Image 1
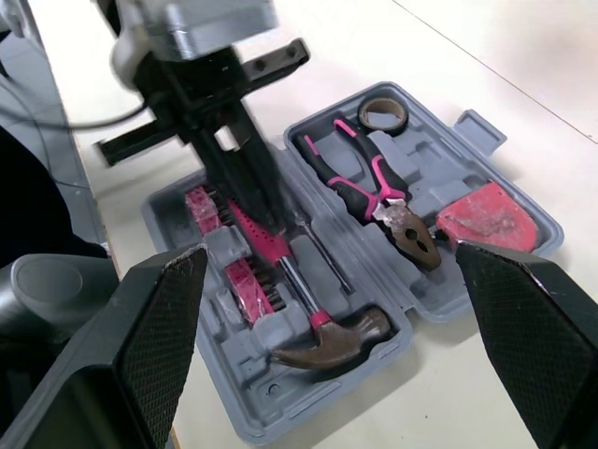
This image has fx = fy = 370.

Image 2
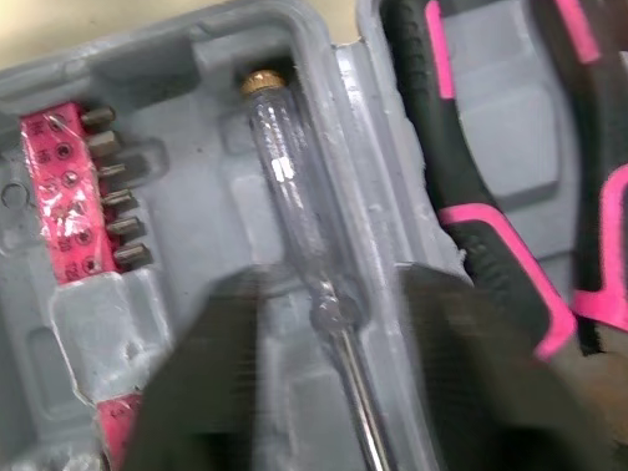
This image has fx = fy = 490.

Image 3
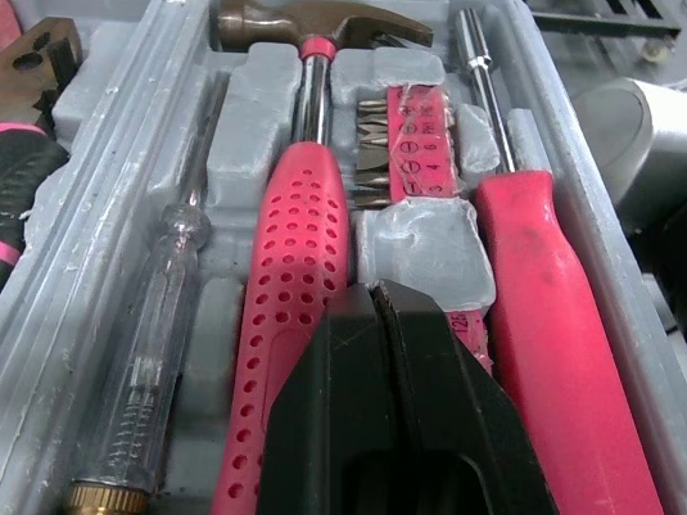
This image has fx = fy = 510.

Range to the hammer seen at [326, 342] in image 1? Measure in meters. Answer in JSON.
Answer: {"result_m": 0.222}
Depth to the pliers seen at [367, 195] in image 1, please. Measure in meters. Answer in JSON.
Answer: {"result_m": 0.274}
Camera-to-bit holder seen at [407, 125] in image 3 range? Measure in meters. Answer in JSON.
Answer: {"result_m": 0.135}
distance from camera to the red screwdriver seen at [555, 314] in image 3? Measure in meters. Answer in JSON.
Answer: {"result_m": 0.098}
